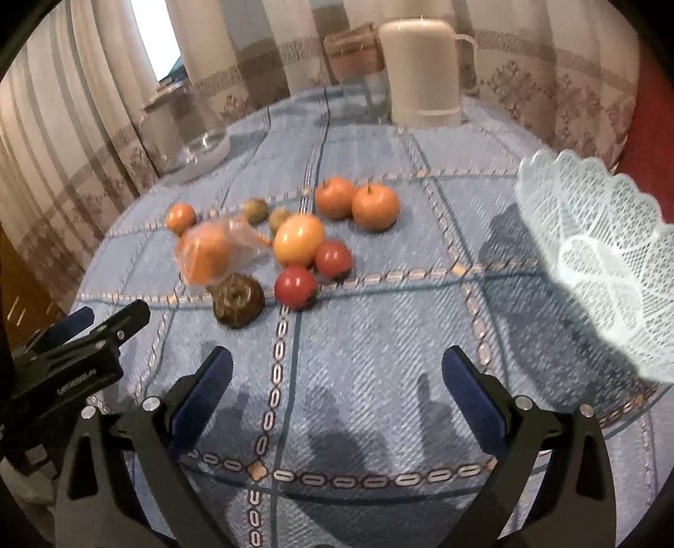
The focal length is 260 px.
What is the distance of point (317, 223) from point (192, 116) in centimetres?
41.0

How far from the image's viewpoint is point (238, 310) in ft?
0.573

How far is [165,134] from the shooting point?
14.74 inches

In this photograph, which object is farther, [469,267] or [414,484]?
[469,267]

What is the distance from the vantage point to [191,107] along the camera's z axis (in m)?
0.354

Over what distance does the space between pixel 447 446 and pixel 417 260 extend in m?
0.128

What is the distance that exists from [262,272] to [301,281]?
5.9cm

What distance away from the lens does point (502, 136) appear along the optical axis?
278 mm

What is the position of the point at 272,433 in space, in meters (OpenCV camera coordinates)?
(-0.036, 0.092, 0.127)

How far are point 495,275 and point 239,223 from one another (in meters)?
0.208

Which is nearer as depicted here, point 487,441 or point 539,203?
point 487,441

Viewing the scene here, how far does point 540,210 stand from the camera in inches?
6.04

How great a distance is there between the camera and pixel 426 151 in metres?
0.275

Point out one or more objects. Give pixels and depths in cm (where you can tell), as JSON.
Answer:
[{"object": "pale blue lattice basket", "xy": [607, 270]}, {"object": "dark brown fruit", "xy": [238, 299], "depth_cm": 17.7}, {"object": "blue checked tablecloth", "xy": [379, 337], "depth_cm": 15.4}, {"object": "yellow-orange fruit", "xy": [299, 238], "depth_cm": 18.8}, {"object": "lone small orange", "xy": [181, 217], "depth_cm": 28.2}, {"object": "red tomato", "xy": [296, 287], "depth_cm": 17.0}]

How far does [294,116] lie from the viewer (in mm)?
456

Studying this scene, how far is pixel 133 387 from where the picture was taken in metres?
0.163

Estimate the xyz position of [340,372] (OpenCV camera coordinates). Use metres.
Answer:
(0.004, 0.057, 0.146)
